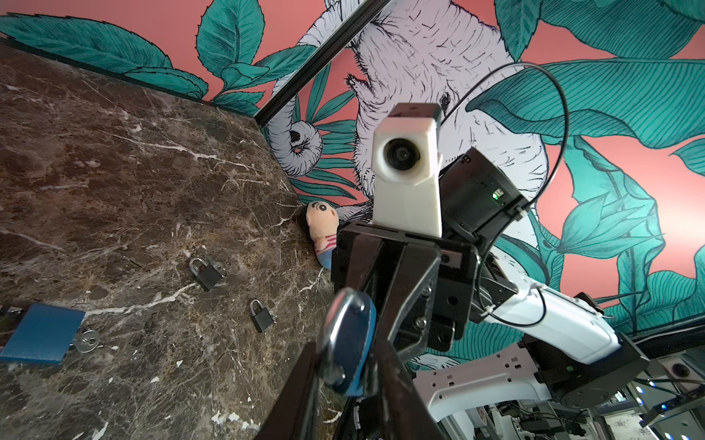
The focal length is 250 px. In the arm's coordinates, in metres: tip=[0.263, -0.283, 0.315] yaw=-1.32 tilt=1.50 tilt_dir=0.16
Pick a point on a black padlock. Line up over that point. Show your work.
Black padlock: pixel (263, 319)
Spot straight below the gripper: (343, 354)
Offset right in the image: about 0.132 m, after correcting for the viewing angle (in raw pixels, the point is left of the landing spot)
Offset up in the image: about 0.213 m
Image right, in the arm's axes = (cos(yaw), sin(yaw)) = (cos(-1.32), sin(-1.32)) = (0.248, -0.969)
Image up, in the arm's axes = (-sin(yaw), cos(yaw)) = (0.969, 0.248)
Move = offset right * image right + offset up * image up = 0.132 * (0.248, -0.969) + 0.213 * (0.969, 0.248) = (0.239, -0.075) m
Target = tip + move = (0.263, -0.283) + (0.239, -0.075) = (0.502, -0.358) m
Length of the move = sqrt(0.239^2 + (-0.075)^2) = 0.250 m
Lined up before the move (within 0.02 m)? 0.250 >= 0.02, so no
